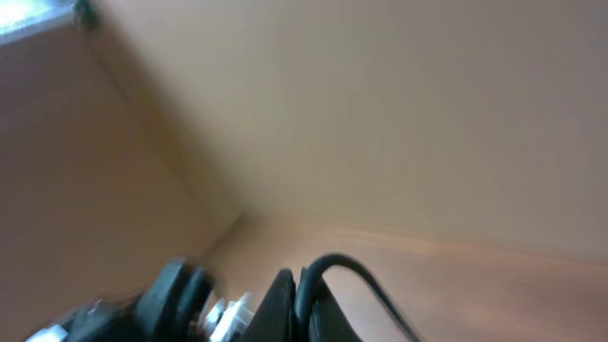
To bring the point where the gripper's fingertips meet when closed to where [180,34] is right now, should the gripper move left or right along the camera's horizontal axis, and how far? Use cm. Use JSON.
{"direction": "left", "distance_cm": 28.4}

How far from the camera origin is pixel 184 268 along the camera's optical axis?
0.394 meters

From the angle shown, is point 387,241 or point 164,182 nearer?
point 387,241

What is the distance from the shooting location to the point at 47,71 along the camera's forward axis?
0.702m

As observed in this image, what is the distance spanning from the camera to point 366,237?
799 millimetres

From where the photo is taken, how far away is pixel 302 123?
696mm

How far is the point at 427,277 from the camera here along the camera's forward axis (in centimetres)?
64.1

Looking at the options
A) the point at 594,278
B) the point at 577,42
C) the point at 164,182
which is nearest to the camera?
the point at 577,42

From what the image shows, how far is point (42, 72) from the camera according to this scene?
27.37 inches

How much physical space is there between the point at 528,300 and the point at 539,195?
18.7 cm

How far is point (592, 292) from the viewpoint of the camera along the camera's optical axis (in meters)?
0.507

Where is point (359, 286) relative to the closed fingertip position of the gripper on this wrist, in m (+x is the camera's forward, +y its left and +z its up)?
(0.595, -0.132, -0.225)

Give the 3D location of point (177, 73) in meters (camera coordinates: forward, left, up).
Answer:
(0.821, 0.331, 0.259)

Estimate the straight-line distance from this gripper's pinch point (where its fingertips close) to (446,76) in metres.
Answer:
0.480

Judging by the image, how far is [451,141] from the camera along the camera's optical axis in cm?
53.6

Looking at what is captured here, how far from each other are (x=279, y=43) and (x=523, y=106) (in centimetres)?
42.8

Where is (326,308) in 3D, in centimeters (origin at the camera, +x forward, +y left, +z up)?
(6.7, -0.6, -3.0)

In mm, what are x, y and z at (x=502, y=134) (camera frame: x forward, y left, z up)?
(485, -319, 57)

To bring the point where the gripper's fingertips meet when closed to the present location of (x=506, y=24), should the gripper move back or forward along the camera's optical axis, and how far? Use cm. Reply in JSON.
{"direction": "forward", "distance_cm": 30.5}

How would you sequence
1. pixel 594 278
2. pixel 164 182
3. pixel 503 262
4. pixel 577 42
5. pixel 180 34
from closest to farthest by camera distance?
pixel 577 42
pixel 594 278
pixel 503 262
pixel 180 34
pixel 164 182

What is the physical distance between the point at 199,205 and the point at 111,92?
1.331ft

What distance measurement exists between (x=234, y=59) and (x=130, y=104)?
35.8cm

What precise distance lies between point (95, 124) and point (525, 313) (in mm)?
1008

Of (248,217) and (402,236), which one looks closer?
(402,236)

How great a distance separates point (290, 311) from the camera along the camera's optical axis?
2.72 inches

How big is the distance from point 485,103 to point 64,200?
90.2cm

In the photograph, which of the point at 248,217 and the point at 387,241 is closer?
the point at 387,241
